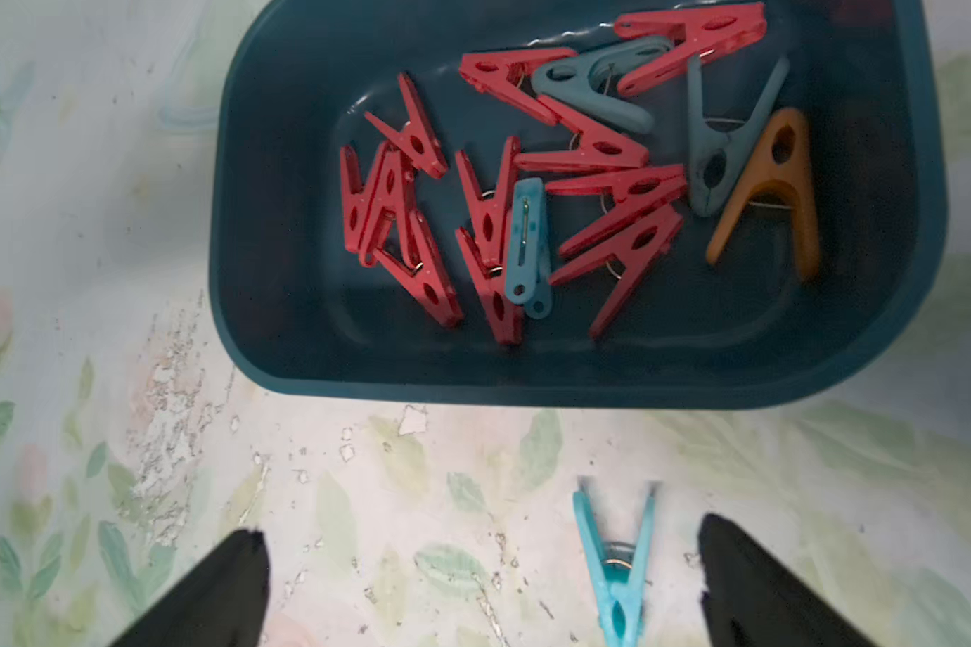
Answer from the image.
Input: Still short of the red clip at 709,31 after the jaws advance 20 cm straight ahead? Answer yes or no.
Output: No.
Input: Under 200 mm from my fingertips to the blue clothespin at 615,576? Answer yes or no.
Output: Yes.
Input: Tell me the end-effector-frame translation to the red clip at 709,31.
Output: Right 9.4 cm, then up 8.4 cm, then forward 14.8 cm.
